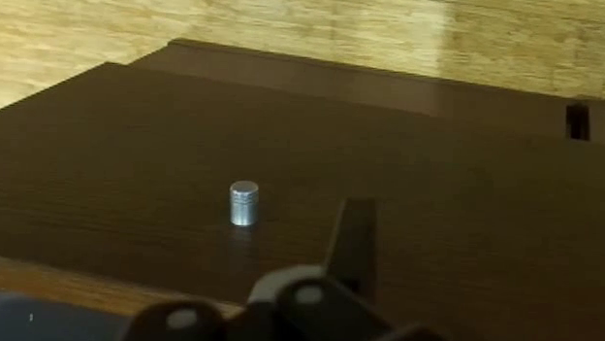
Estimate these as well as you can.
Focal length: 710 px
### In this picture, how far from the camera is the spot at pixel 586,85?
1.121 m.

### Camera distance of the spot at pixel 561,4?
1.083 m.

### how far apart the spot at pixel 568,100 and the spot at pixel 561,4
0.159 m.

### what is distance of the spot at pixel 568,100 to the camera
1.124 m.

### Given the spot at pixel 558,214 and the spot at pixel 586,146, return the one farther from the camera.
The spot at pixel 586,146.

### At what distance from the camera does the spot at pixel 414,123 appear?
0.425 m.

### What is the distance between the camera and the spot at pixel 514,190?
0.350 m.

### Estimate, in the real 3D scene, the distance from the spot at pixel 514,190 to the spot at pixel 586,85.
0.865 m.

